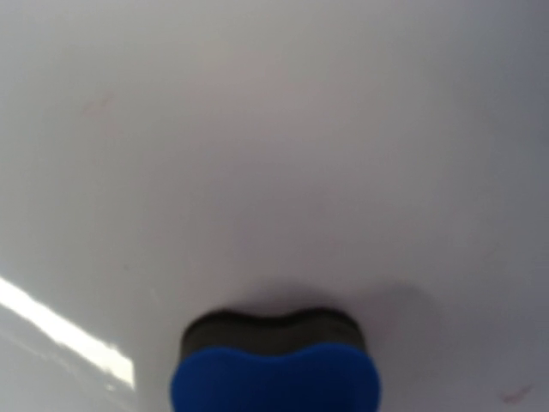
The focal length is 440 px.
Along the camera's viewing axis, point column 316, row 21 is 8.6 centimetres out.
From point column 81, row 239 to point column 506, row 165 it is 9.6 centimetres.
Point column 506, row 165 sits 9.3 centimetres from the camera.
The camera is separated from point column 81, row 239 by 9.0 centimetres.
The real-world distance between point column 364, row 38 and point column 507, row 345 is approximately 8.2 centimetres.
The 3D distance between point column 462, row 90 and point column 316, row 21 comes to 3.5 centimetres.
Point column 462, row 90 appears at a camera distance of 9.0 centimetres.
